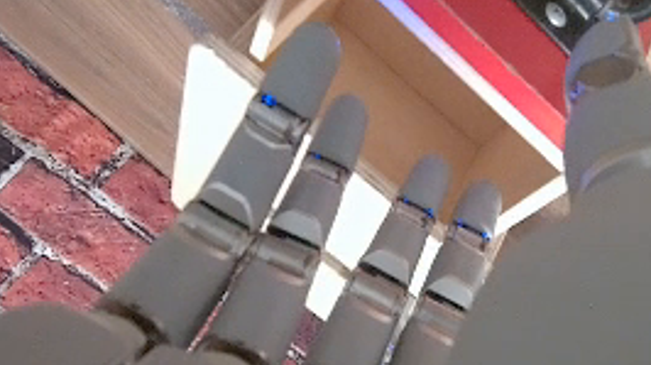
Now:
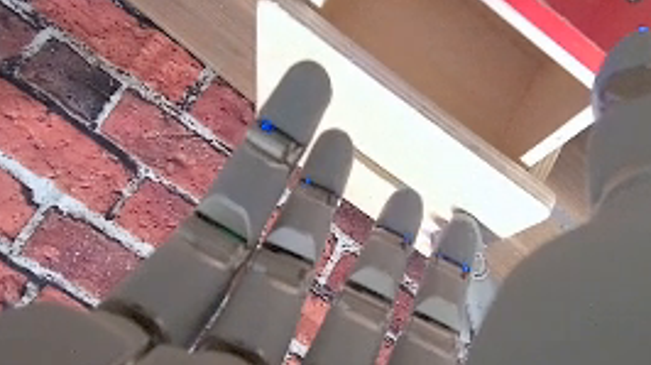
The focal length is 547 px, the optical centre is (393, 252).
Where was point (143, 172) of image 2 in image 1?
[39, 249]
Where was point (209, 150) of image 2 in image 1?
[119, 229]
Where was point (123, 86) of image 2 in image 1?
[26, 156]
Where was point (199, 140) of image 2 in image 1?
[109, 219]
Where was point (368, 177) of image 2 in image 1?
hidden
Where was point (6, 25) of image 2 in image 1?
out of view
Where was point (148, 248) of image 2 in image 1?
hidden
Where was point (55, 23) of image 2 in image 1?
out of view
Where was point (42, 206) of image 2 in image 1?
out of view
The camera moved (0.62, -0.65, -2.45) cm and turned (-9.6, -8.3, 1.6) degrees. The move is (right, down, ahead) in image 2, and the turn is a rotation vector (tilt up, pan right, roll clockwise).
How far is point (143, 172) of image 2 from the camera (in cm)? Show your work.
In image 1: (39, 249)
Lens distortion: small, but non-square pixels can throw off triangulation
Depth ≈ 59.5 cm
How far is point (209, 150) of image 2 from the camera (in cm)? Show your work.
In image 1: (119, 229)
Lens distortion: small, but non-square pixels can throw off triangulation
Depth ≈ 61.7 cm
